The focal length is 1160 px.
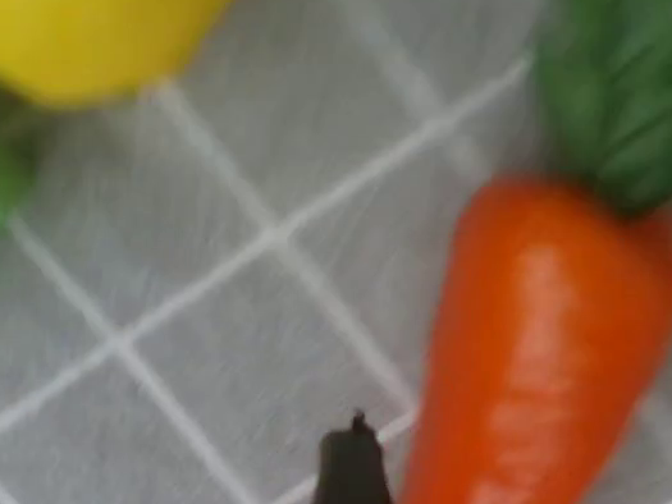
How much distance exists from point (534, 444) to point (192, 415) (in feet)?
0.238

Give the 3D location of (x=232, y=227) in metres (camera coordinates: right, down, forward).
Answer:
(-0.021, -0.005, 0.239)

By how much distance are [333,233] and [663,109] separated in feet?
0.219

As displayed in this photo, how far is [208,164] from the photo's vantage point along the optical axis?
237mm

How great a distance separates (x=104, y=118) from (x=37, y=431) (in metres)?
0.068

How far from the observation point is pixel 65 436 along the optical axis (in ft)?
0.797

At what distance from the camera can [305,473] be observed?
24.5 cm

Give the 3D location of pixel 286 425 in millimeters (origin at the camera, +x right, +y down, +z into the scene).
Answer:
(-11, 36, 244)

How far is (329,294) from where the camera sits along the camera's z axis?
240 mm

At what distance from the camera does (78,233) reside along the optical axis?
0.236 m

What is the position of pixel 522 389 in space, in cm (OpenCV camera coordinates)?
(3.3, 2.5, 21.3)

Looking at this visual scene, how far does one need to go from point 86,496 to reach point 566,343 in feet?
0.351

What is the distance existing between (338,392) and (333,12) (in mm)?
78

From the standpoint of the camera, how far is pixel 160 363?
24.2 cm

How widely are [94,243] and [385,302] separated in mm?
61

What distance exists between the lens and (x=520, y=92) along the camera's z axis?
0.234 m

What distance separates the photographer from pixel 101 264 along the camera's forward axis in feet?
0.780

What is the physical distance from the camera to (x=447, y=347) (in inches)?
8.77
